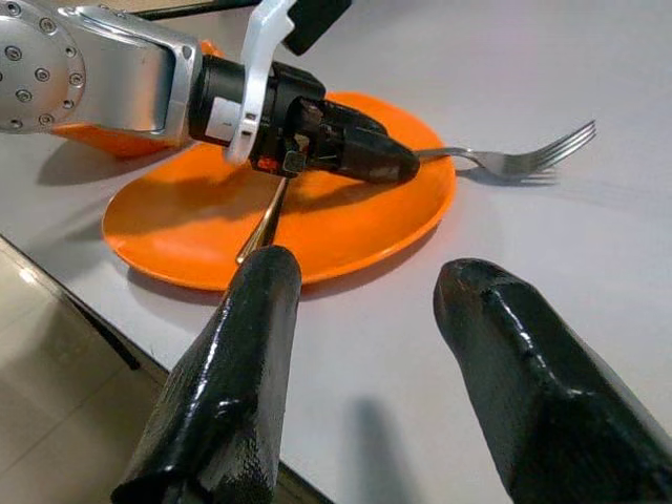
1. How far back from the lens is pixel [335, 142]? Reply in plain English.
It's about 245 millimeters away.
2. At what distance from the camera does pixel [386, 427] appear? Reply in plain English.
153 millimeters.
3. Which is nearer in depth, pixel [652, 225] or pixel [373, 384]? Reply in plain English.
Pixel [373, 384] sits closer.
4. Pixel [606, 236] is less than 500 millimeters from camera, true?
yes
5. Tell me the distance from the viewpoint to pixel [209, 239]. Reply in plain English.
About 252 millimeters.
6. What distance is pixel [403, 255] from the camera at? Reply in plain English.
Approximately 221 millimeters.
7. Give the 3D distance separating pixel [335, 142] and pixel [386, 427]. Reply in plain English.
They're about 156 millimeters apart.
